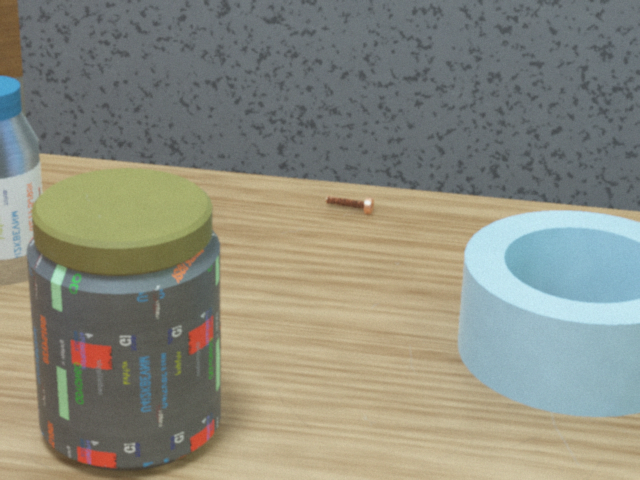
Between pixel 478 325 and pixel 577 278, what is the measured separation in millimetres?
83

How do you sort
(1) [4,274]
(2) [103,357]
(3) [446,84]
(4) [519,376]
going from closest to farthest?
(2) [103,357] < (4) [519,376] < (1) [4,274] < (3) [446,84]

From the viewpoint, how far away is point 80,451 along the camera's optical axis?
0.592 meters

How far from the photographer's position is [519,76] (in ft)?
3.822

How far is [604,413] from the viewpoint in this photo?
645mm

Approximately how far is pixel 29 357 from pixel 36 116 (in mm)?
612

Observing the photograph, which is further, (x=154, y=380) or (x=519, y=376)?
(x=519, y=376)

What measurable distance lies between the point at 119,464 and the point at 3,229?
182 millimetres

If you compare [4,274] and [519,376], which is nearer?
[519,376]

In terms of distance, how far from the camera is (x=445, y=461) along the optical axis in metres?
0.612

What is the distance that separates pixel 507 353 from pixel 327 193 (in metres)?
0.228

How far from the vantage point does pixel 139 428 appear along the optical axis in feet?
1.917

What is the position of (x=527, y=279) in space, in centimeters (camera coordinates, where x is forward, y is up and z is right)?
(71.4, -2.0, 10.3)

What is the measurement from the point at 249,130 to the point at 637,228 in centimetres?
56.9

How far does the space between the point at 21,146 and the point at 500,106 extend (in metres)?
0.555

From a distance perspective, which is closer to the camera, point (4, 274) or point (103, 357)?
point (103, 357)

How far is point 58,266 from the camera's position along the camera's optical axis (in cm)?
56.4

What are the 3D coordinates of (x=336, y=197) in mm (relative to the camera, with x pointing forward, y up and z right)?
(828, 24, 9)

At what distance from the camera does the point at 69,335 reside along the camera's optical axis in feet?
1.865

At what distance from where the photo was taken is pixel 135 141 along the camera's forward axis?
1.251 m

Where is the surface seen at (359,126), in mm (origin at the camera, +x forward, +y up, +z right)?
(1208, 95, 33)

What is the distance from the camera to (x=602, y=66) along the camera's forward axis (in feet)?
3.771

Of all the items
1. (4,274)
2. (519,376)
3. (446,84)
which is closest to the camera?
(519,376)
